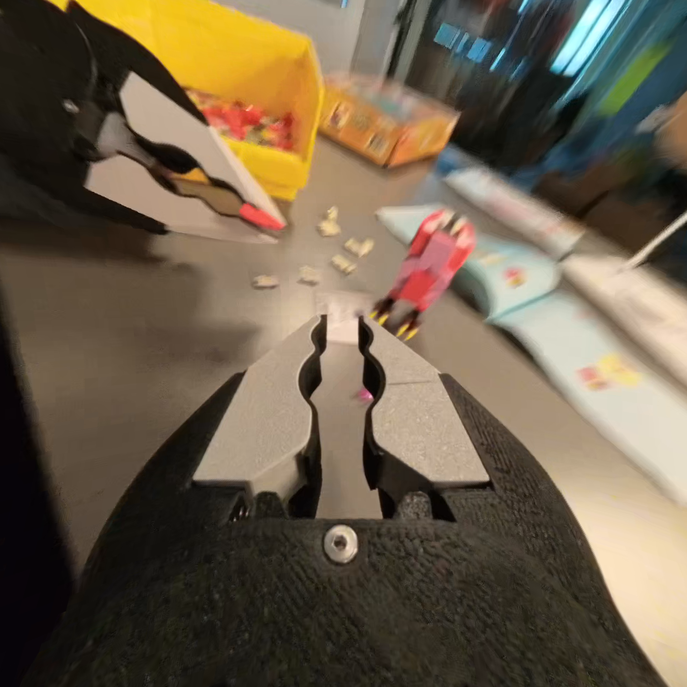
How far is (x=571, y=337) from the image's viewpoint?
0.290m

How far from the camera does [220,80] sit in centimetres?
42.6

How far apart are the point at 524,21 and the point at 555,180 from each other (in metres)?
2.116

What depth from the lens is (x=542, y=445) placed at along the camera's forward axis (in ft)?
0.676

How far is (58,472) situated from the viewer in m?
0.130

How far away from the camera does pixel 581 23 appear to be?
3.193 m

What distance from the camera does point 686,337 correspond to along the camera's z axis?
0.362 metres

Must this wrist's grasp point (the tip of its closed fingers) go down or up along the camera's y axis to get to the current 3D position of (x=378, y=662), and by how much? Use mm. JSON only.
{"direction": "down", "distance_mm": 56}

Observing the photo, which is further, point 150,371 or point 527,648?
point 150,371

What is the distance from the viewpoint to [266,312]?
21.7cm

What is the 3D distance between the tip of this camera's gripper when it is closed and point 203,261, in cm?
14.7

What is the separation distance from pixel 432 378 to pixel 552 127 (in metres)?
4.959

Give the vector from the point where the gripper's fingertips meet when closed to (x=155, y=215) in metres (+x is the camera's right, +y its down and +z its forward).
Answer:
(-0.108, -0.061, 0.013)

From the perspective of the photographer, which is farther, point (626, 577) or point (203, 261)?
point (203, 261)

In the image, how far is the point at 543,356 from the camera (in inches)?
10.09

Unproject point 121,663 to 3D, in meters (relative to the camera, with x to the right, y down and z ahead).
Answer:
(-0.030, 0.043, 0.038)

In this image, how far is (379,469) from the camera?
0.072 meters

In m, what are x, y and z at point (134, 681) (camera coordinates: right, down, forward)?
(-0.027, 0.044, 0.037)

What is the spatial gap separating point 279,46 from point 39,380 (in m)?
0.516

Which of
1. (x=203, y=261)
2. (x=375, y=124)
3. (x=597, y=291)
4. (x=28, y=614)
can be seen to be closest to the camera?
(x=28, y=614)

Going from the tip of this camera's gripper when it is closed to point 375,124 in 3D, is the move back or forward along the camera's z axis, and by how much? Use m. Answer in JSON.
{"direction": "forward", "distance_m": 0.284}

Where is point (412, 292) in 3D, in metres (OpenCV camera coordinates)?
(0.049, -0.036, 0.205)

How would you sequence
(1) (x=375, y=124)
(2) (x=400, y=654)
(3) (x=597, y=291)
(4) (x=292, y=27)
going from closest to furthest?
(2) (x=400, y=654)
(3) (x=597, y=291)
(1) (x=375, y=124)
(4) (x=292, y=27)

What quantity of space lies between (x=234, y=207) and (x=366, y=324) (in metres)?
0.241

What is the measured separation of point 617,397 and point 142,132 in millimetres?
403

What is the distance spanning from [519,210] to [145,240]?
564mm

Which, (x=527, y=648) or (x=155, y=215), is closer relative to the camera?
(x=527, y=648)
